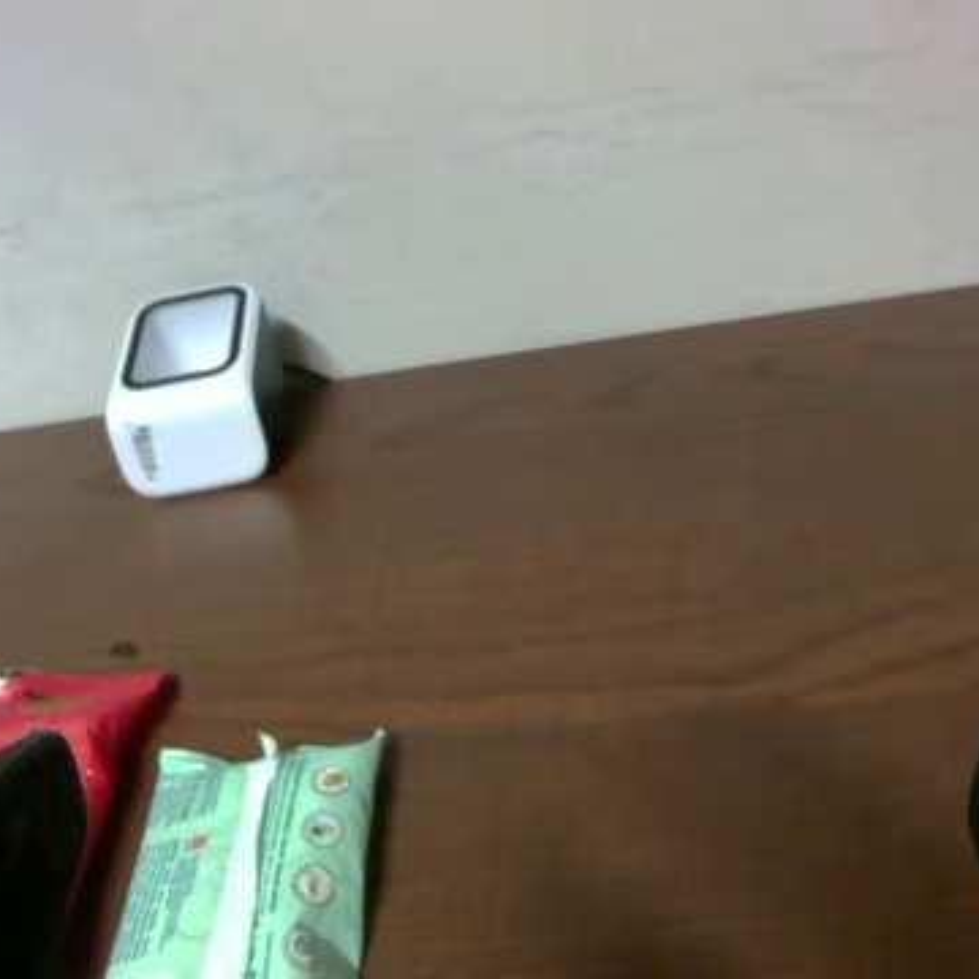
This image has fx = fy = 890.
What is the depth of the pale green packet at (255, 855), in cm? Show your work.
Actual size: about 7.0 cm
Endpoints: (140, 855), (365, 855)
Size in pixels = 365 - 140 = 225 px
Depth = focal length * actual size / size in pixels = 890 * 7.0 / 225 = 27.7 cm
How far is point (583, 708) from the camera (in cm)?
32.6
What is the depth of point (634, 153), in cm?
54.9
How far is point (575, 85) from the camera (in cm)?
52.9
